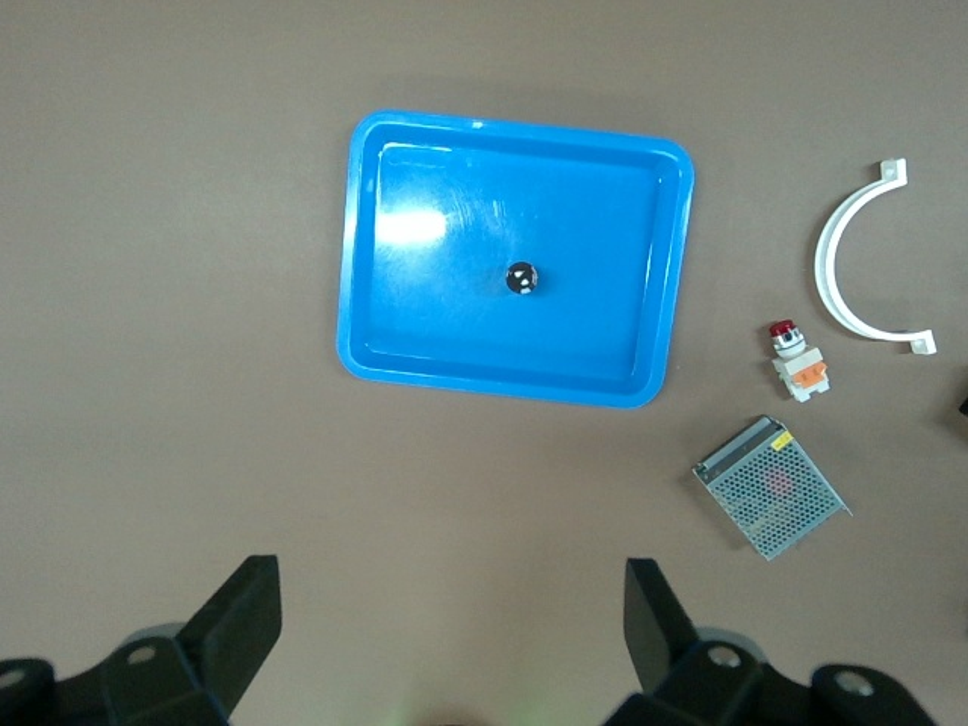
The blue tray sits 593 mm from the camera.
